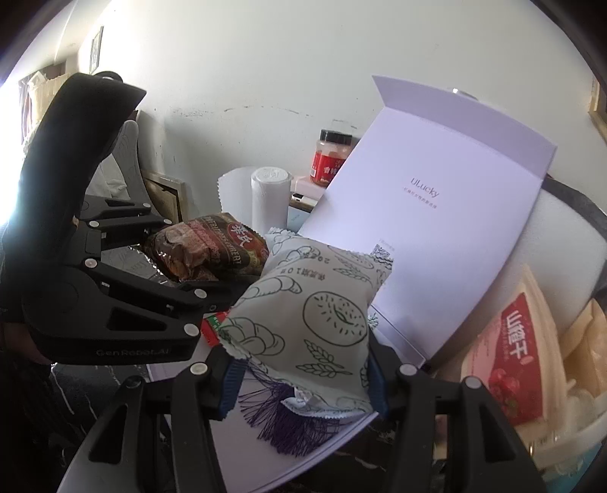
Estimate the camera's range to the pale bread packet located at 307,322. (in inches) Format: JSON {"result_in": 3}
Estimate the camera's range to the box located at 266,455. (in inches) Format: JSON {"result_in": 6}
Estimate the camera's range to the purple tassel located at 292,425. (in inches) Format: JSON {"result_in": 7}
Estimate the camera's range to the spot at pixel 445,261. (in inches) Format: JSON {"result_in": 8}
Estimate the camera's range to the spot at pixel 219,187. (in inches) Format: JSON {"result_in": 11}
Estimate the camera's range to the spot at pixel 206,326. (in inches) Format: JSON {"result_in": 9}
